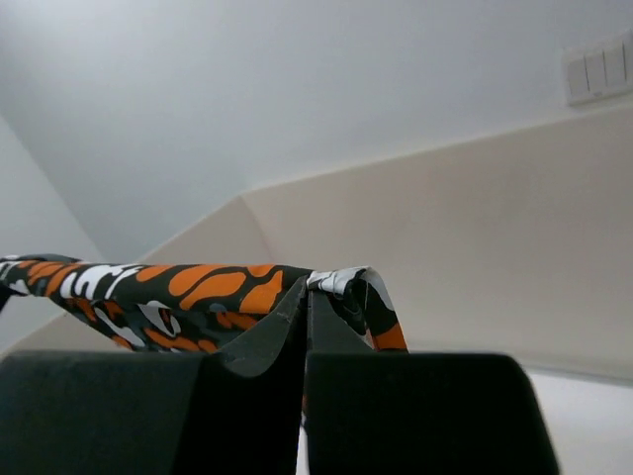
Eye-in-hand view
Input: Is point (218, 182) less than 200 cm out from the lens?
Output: yes
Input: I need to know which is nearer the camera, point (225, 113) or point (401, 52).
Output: point (401, 52)
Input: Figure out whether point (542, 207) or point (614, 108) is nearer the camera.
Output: point (614, 108)
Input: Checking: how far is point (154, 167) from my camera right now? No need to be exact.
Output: 133 cm
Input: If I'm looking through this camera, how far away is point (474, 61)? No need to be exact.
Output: 65 cm
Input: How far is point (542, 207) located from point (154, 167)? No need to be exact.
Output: 118 cm
